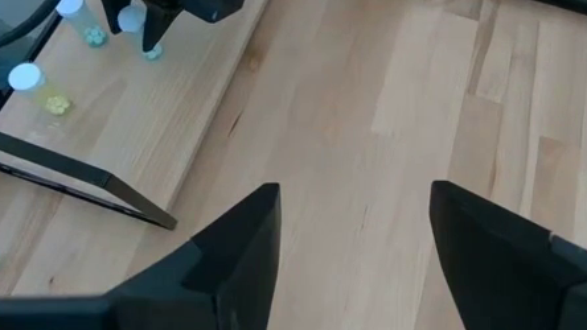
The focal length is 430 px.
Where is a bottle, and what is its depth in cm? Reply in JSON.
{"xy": [28, 81], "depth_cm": 36.9}
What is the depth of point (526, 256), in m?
0.069
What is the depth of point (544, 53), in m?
0.532
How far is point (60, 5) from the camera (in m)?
0.398
